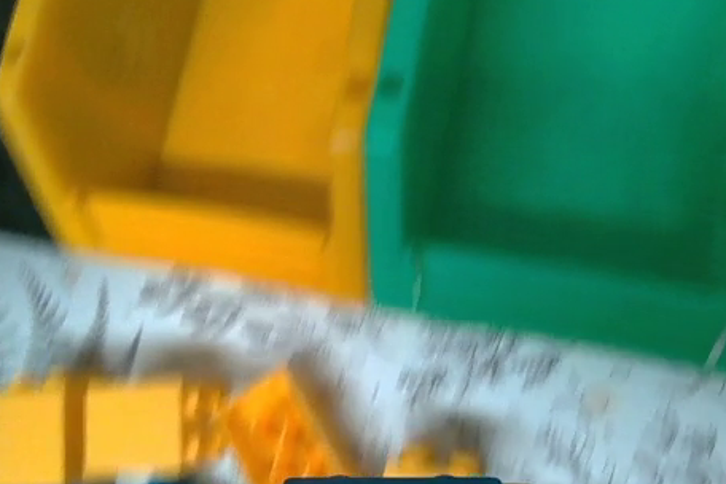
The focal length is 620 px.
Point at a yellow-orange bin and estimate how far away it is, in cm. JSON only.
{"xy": [191, 54], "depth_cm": 26.7}
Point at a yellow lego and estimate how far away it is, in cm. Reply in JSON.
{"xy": [284, 441], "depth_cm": 21.7}
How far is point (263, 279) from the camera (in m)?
0.216
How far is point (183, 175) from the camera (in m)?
0.259
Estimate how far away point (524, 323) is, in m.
0.193
